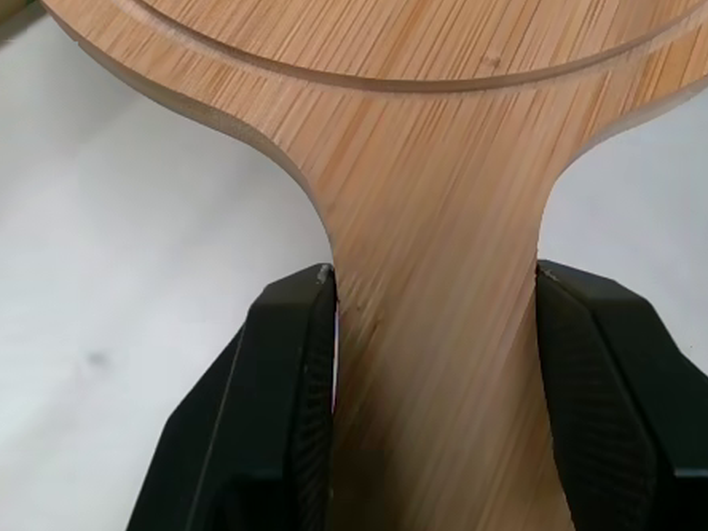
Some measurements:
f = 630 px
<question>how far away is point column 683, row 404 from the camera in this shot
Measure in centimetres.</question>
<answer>Approx. 6.3 cm</answer>
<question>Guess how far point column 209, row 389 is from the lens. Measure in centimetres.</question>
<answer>Approx. 7.0 cm</answer>
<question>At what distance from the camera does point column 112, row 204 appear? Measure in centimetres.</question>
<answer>Approx. 21.2 cm</answer>
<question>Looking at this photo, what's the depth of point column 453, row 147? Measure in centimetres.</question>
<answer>Approx. 10.3 cm</answer>
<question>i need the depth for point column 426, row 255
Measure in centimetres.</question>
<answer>Approx. 9.7 cm</answer>
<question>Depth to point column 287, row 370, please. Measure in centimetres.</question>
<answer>Approx. 6.9 cm</answer>
